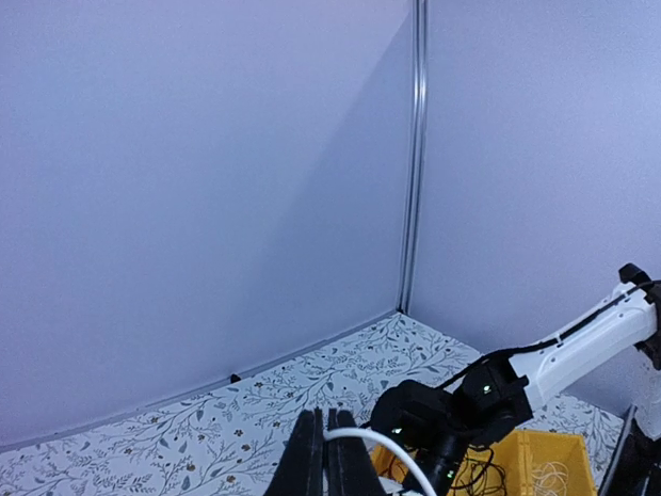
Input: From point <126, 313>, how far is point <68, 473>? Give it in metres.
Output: 0.325 metres.
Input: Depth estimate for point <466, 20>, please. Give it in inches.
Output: 30.0 inches.
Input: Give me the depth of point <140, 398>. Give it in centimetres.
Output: 64.0 centimetres.
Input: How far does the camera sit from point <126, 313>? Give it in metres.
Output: 0.588 metres.
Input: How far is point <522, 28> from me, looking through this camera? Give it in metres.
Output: 0.660 metres.
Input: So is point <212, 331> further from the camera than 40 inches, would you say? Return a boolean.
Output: False
